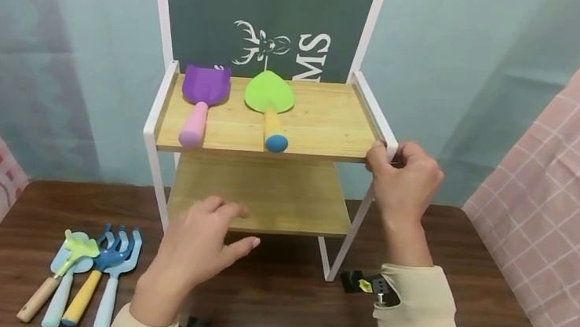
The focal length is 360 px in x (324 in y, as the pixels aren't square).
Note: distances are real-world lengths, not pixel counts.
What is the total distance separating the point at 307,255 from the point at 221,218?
0.392 m

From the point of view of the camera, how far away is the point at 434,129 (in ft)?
2.485

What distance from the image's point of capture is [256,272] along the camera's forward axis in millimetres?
676

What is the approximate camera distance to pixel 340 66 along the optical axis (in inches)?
24.78

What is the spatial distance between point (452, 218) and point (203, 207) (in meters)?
0.678

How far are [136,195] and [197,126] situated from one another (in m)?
0.446

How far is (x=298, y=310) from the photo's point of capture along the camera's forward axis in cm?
61.7

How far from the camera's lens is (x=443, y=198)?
0.899 metres

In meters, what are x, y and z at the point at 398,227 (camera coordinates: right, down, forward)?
(0.113, 0.075, 0.407)

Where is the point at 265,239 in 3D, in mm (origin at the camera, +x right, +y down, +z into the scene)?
(-48, 162, 700)

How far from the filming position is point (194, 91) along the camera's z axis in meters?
0.507

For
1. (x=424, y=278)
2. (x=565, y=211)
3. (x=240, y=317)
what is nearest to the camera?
(x=424, y=278)

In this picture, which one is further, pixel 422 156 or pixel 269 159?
pixel 269 159

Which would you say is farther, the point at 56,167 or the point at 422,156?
the point at 56,167

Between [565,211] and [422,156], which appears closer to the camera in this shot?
[422,156]

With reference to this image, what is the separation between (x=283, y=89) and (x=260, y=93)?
1.42 inches

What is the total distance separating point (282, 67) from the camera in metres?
0.614

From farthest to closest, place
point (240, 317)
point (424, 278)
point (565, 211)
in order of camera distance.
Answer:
point (565, 211)
point (240, 317)
point (424, 278)

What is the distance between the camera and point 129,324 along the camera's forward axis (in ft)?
1.025

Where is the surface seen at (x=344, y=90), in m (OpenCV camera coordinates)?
(0.082, -0.126, 0.589)

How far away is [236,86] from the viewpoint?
0.537 meters

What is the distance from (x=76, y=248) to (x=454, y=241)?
0.753 m

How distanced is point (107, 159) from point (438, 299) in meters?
0.655
